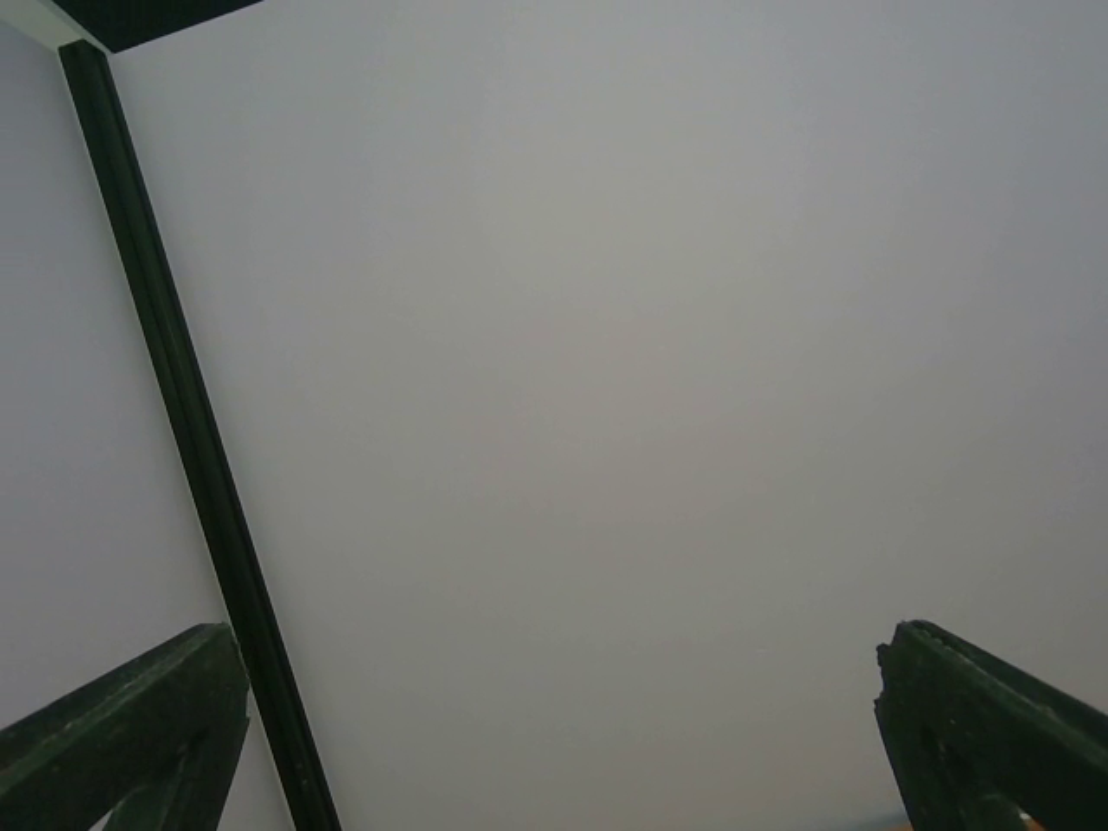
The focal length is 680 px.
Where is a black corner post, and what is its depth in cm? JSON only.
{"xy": [94, 94], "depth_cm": 61.8}
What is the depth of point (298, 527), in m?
0.65
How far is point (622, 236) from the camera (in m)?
0.62
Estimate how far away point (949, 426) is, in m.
0.62
